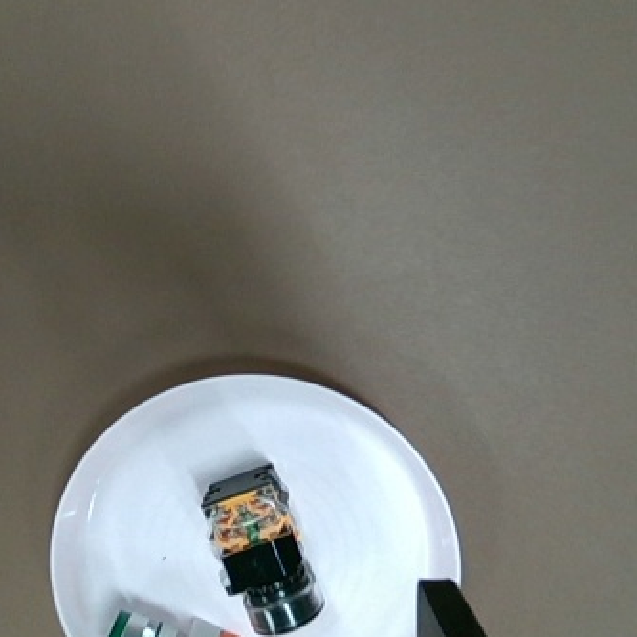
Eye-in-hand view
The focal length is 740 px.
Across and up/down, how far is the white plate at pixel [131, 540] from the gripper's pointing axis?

Move the gripper 4.2 cm left and 6.2 cm down.

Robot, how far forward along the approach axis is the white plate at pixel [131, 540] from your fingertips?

I'd say 17.7 cm.

